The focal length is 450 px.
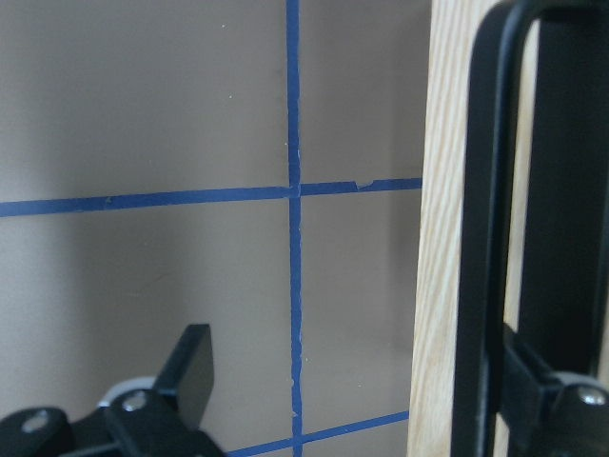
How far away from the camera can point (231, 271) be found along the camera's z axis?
359mm

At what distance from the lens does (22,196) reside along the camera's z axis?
0.302 m

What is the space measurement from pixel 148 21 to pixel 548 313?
0.295 m

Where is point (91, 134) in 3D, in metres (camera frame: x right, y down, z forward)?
(-0.152, -0.063, 0.306)

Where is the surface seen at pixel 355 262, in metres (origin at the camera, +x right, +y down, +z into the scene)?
(0.038, 0.031, 0.391)

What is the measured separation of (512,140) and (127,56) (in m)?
0.272

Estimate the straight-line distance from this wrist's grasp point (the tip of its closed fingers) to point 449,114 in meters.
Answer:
0.100

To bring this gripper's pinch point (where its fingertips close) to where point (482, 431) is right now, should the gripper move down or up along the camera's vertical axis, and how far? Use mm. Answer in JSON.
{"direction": "down", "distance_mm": 21}

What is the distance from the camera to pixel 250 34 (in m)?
0.321

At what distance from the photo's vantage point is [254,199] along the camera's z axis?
1.151 feet

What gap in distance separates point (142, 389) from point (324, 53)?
0.967 feet

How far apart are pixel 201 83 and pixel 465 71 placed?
20.5 centimetres

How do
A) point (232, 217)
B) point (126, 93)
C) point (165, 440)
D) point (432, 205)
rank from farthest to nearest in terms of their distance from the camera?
point (232, 217) → point (126, 93) → point (432, 205) → point (165, 440)

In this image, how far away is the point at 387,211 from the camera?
0.389m

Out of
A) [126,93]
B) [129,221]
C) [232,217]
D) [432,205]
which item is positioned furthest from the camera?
[232,217]

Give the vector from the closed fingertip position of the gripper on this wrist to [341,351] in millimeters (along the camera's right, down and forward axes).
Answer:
(15, 76, 250)

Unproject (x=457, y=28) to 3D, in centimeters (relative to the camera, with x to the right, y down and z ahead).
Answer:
(5.9, -8.1, 18.0)

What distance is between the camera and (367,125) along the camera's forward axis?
0.365 m

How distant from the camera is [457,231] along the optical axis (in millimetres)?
183

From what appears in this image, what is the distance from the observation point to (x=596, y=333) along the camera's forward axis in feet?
0.436

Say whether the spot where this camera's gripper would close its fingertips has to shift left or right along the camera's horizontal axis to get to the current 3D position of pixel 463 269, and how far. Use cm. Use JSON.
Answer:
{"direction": "right", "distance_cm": 3.4}

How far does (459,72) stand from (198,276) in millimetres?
250

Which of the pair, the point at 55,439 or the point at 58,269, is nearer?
the point at 55,439

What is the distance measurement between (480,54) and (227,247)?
26.6 centimetres

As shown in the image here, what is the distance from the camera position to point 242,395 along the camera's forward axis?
38.9cm

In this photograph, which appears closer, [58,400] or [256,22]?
[256,22]
